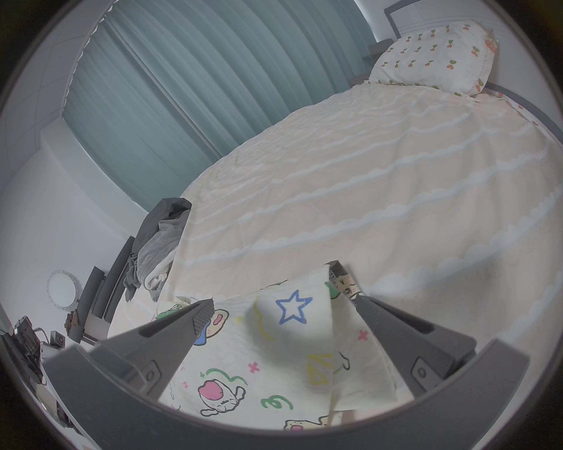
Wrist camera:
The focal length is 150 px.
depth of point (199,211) Around 20.3in
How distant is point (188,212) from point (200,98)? Around 45.3in
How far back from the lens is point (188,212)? Around 20.7in
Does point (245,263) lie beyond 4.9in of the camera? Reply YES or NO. YES
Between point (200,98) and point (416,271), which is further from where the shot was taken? Point (200,98)
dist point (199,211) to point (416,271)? Around 23.4in
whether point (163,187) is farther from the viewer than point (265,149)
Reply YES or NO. YES
